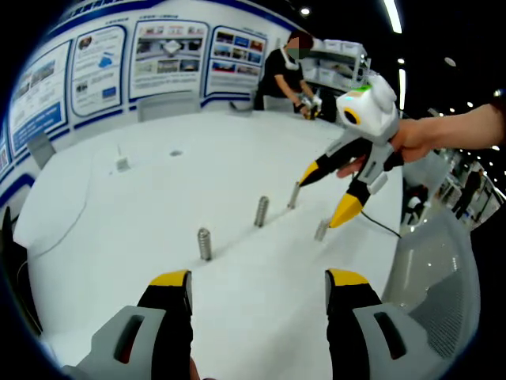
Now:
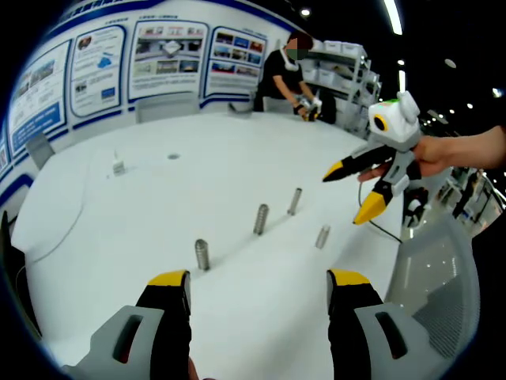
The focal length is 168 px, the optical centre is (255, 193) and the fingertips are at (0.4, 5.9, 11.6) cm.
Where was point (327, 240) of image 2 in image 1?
[326, 233]
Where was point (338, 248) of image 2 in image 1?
[338, 241]
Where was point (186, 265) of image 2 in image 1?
[188, 258]
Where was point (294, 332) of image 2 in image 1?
[294, 331]
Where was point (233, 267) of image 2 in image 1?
[235, 260]
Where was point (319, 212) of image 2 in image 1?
[318, 205]
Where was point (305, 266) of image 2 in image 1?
[305, 259]
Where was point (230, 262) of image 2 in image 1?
[232, 253]
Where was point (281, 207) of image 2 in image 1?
[281, 200]
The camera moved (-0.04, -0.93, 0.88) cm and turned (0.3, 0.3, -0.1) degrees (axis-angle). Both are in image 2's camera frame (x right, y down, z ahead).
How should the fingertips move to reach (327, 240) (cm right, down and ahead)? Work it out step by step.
Same point in image 1: (326, 233)
Lens distortion: small
Without the rotation = (326, 233) rotated by (-0.3, -0.3, 0.1) degrees = (325, 234)
Disparity in y = 234 - 240 = -6 px, too small to triangulate
Depth by eye ≈ 27.7 cm
Right of the camera ≈ 13.0 cm
Down from the camera ≈ 8.5 cm
Offset = (right, down, depth) - fingertips = (13.0, 8.5, 27.7) - (0.4, 5.9, 11.6) = (12.6, 2.6, 16.1) cm
Between the fingers? no
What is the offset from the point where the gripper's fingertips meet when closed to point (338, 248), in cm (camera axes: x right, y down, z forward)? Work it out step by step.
Same point in image 1: (338, 241)
Lens distortion: too large to triangulate
Depth by eye ≈ 26.5 cm
Right of the camera ≈ 15.0 cm
Down from the camera ≈ 9.8 cm
Offset = (right, down, depth) - fingertips = (15.0, 9.8, 26.5) - (0.4, 5.9, 11.6) = (14.6, 3.9, 14.9) cm
Between the fingers? no
